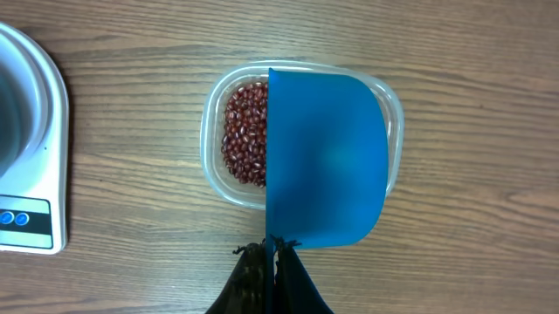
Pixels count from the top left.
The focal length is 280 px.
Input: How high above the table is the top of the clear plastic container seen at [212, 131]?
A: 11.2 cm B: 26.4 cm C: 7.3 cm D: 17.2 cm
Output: C
